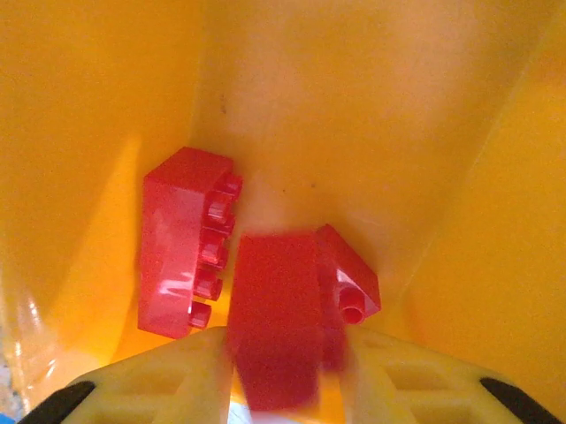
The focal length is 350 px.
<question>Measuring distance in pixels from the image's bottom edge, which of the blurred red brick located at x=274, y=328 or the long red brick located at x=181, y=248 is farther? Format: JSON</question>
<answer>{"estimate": "the long red brick"}</answer>
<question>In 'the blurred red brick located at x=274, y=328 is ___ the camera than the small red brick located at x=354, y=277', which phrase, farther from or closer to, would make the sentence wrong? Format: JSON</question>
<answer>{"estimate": "farther from"}</answer>
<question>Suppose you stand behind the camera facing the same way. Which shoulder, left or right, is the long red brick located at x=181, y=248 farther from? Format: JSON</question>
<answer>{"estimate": "right"}</answer>
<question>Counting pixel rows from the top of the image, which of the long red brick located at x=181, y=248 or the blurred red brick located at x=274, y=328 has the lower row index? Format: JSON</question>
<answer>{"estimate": "the long red brick"}</answer>
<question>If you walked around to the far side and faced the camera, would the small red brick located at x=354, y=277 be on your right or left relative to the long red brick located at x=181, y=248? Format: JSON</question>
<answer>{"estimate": "left"}</answer>
